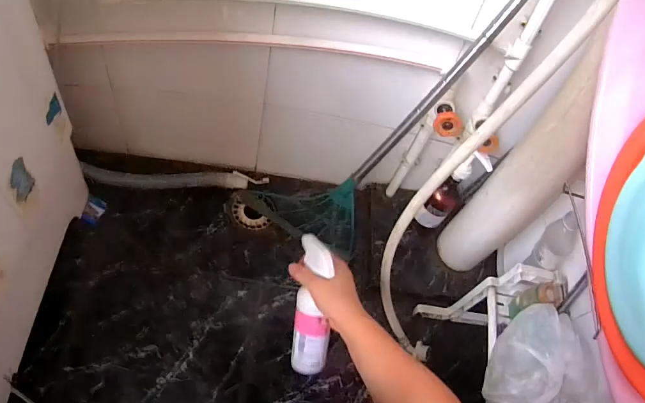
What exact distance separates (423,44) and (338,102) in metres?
0.20

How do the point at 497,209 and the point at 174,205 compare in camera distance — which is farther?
the point at 174,205

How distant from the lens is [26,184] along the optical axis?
0.46m

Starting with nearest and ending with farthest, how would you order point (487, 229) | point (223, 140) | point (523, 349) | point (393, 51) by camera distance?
point (523, 349) < point (393, 51) < point (487, 229) < point (223, 140)

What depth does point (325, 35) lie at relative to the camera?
1.925ft

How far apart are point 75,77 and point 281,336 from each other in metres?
0.63

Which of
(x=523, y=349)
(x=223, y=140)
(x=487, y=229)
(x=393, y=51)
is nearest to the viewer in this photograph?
(x=523, y=349)

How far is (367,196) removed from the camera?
88.1cm

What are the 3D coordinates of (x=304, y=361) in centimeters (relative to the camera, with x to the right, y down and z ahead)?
(-2.0, 24.0, 56.4)

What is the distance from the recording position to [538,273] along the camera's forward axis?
0.61m

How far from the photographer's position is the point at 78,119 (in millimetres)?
705

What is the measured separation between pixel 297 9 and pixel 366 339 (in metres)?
0.47

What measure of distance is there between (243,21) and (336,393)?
2.127 ft

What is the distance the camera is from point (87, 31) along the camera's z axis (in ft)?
1.63

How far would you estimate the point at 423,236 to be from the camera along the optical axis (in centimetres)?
84.4

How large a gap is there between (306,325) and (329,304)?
0.07m

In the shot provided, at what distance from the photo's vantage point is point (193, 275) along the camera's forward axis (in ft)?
2.33

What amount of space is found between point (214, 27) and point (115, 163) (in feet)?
1.40

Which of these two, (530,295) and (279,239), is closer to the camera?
(530,295)

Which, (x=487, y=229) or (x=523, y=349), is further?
(x=487, y=229)

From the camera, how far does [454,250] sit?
0.79 metres

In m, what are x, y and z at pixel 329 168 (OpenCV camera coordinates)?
(0.015, -0.070, 0.853)

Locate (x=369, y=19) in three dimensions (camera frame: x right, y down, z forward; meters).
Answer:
(0.083, -0.276, 0.555)
